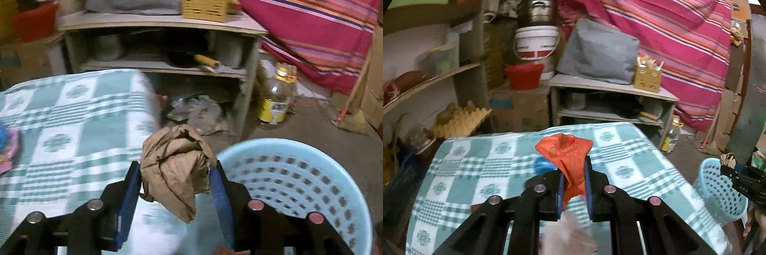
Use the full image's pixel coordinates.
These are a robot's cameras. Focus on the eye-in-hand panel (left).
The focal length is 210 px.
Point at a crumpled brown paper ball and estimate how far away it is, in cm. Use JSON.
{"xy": [175, 163], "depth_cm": 10.7}
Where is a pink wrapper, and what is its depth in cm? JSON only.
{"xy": [6, 154], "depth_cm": 25.5}
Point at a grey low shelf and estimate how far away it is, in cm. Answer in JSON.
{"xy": [160, 24], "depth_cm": 65.7}
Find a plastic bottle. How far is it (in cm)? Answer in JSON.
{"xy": [276, 99], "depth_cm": 96.6}
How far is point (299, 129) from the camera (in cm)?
104.8
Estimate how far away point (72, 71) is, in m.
0.823
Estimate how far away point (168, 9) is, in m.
0.715
